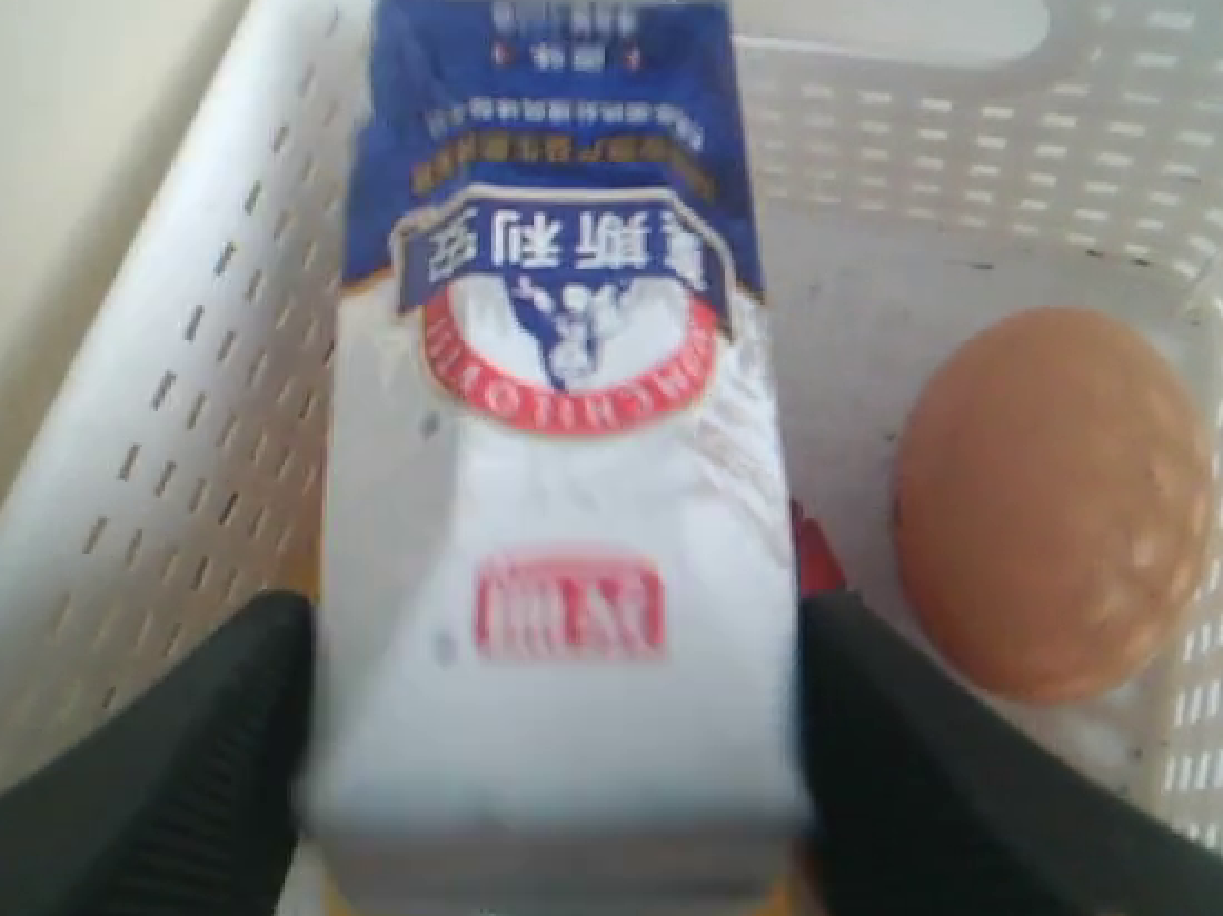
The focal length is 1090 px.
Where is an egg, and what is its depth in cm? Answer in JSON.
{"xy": [1052, 501], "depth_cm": 14.7}
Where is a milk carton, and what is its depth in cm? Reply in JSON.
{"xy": [552, 390], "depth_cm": 10.6}
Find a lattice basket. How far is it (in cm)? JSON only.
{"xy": [174, 456], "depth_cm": 14.9}
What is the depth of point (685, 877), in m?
0.099
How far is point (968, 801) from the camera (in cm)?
7.8
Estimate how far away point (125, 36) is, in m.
0.152
